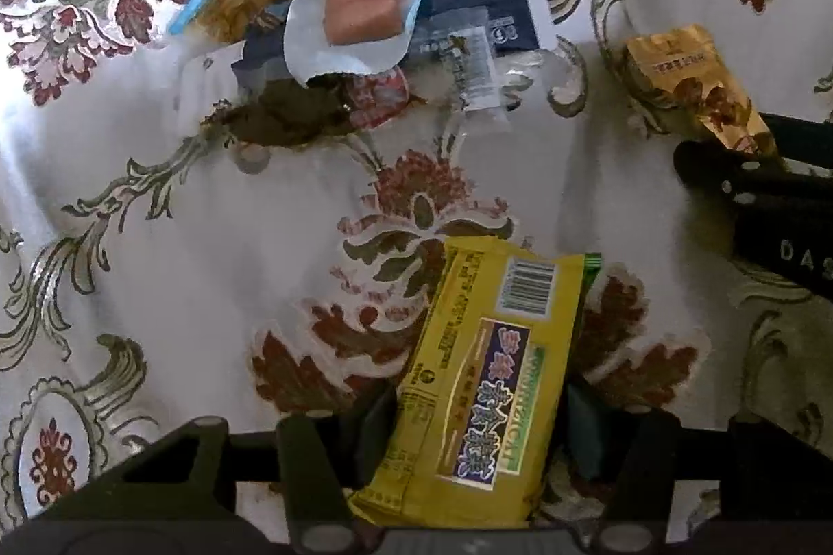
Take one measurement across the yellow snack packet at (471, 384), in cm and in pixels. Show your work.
Physical size ~ 4.6 cm
Edges: (408, 368), (556, 407)
Size in the image = sqrt((556 - 408)**2 + (407 - 368)**2) = 153 px
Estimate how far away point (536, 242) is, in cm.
20.8
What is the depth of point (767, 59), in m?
0.217
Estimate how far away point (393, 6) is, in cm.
17.9
